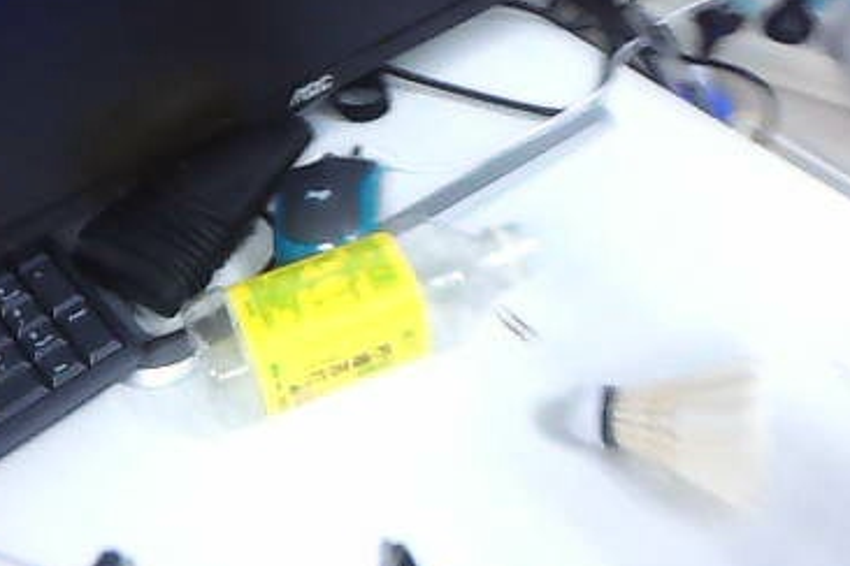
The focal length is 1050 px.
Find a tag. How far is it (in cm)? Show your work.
Pixel: (333, 318)
Opposite edges: (247, 352), (421, 288)
Apparent size = sqrt((421 - 247)^2 + (352 - 288)^2) = 185 px
Physical size: about 8.4 cm
Distance from the camera = focal length * physical size / apparent size = 1050 * 8.4 / 185 = 47.7 cm
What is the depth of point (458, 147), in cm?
62.6
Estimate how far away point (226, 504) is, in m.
0.472
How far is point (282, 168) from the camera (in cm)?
59.6
